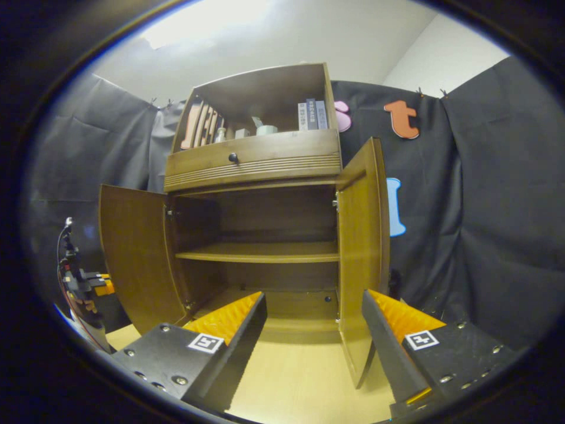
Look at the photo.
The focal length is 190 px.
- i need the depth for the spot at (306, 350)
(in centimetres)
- Around 47.0 centimetres.
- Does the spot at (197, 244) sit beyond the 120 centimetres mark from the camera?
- No.
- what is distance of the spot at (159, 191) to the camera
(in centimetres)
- Around 90.6 centimetres.
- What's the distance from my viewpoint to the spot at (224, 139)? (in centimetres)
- Around 79.4 centimetres.
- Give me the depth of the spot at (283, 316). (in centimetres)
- Around 62.0 centimetres.
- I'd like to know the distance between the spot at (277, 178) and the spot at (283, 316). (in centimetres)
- Around 56.4 centimetres.
